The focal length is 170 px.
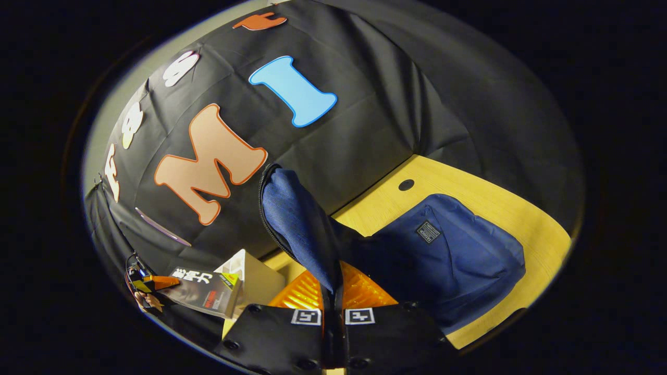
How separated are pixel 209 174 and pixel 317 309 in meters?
0.53

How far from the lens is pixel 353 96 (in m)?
0.43

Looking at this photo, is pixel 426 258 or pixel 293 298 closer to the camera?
pixel 293 298

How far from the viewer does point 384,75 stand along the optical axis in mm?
414

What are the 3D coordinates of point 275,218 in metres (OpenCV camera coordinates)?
(-0.040, 0.021, 0.108)

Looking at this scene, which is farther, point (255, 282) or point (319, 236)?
point (255, 282)

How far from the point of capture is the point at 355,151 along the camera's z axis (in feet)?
1.72

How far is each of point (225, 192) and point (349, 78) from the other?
1.861 feet

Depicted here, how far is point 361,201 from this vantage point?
1.967 feet

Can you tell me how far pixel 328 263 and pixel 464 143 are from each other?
73.4 centimetres

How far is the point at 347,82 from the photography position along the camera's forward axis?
0.41 m

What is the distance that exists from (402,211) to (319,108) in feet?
1.34

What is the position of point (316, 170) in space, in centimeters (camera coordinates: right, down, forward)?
(-5.7, -7.8, 51.6)

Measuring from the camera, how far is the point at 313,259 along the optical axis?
3.89 inches

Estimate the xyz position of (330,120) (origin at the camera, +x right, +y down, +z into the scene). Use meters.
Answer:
(-0.012, -0.239, 0.453)

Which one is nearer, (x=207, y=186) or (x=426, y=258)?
(x=426, y=258)

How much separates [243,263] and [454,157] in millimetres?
871

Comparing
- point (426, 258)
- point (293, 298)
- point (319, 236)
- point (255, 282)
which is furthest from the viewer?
point (255, 282)

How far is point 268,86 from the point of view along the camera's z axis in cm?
35.2

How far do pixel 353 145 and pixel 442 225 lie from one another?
37.2 cm

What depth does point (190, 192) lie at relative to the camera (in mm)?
411

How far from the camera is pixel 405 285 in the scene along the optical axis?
21.6 centimetres

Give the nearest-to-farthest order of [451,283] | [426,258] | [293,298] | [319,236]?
[293,298] → [319,236] → [451,283] → [426,258]
